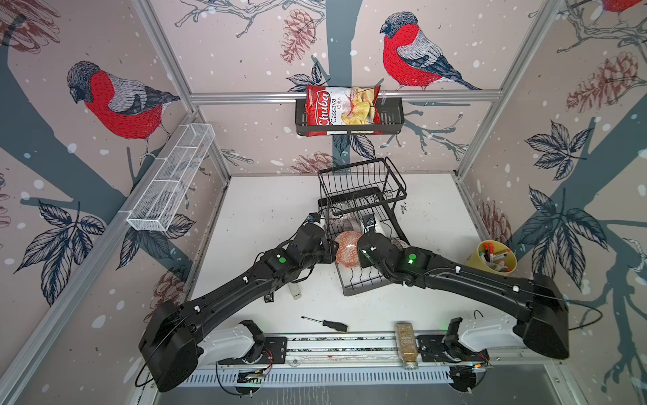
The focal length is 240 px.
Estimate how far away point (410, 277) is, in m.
0.53
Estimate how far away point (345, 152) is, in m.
1.19
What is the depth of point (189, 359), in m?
0.42
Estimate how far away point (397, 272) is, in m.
0.56
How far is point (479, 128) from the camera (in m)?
1.07
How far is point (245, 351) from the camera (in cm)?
61.9
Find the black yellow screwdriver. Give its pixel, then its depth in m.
(342, 328), 0.774 m
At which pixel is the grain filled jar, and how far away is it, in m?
(406, 345), 0.713 m
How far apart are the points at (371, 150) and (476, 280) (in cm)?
81.7
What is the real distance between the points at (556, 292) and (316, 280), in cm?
66.0
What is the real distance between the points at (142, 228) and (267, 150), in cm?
62.3
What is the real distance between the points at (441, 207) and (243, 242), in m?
0.87
